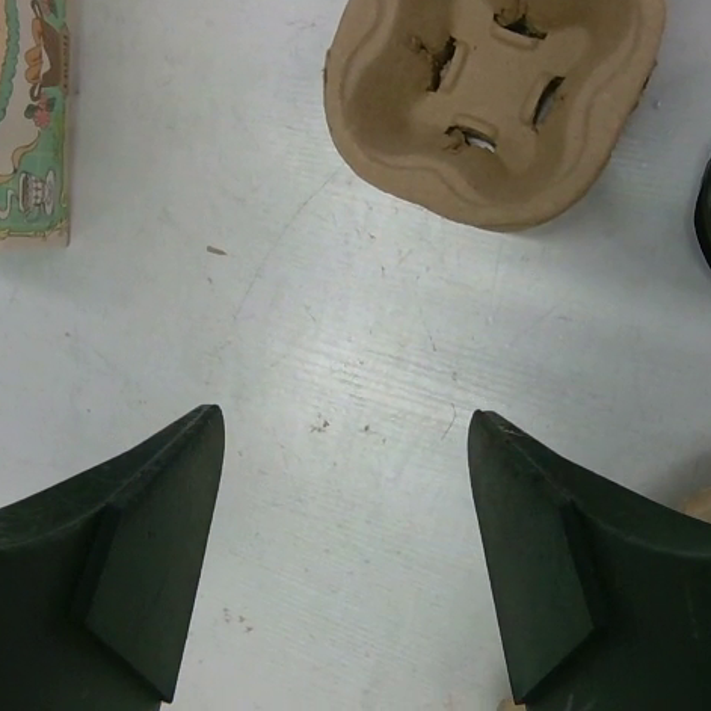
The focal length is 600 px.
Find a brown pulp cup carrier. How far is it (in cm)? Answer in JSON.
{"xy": [480, 103], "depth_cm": 24.2}
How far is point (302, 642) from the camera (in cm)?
36.5
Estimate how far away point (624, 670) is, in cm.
6.8
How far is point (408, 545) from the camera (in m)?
0.328
